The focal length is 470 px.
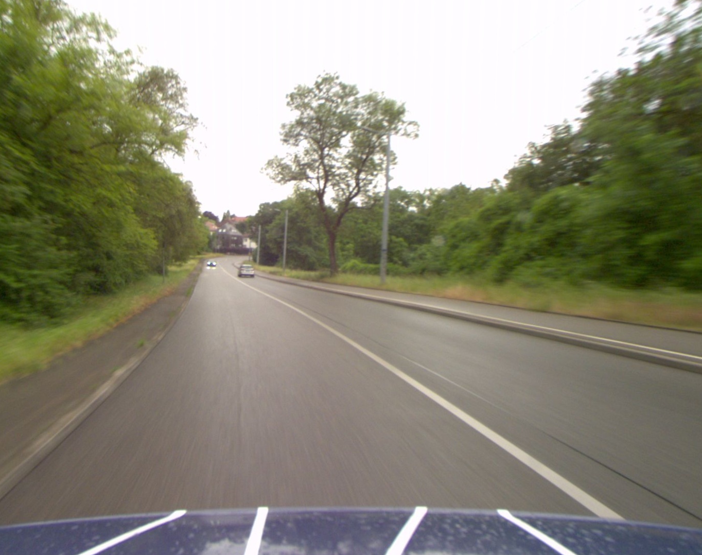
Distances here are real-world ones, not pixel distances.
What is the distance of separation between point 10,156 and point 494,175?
189 feet

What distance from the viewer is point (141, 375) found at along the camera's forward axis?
23.2 feet

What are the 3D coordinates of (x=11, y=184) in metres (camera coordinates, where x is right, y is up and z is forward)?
(-7.19, 1.96, 8.72)

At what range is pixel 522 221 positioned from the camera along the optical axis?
69.6ft

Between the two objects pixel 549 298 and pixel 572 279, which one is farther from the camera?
pixel 572 279

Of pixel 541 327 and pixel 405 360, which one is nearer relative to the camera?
pixel 405 360

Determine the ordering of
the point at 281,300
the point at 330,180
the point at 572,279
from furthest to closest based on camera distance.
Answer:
the point at 330,180 > the point at 281,300 > the point at 572,279

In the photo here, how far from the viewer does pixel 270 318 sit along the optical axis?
14.3 meters

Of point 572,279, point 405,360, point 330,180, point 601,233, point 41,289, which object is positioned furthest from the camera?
point 330,180

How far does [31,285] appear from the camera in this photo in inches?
371

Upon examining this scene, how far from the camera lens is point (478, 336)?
10371mm

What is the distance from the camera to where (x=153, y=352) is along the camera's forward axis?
8.58 m

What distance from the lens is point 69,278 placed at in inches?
534

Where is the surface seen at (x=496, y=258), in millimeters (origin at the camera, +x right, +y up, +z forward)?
(6359, 874, 23313)

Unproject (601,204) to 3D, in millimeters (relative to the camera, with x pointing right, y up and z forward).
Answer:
(6976, 2116, 15177)

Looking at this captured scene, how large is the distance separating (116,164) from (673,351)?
1425cm

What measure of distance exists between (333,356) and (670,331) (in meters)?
7.05

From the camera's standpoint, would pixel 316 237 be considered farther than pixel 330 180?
Yes

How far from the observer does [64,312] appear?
11.0 m

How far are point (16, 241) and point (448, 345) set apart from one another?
10.7m

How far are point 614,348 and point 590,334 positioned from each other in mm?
1847

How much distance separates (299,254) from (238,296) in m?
40.7

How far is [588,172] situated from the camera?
23585mm
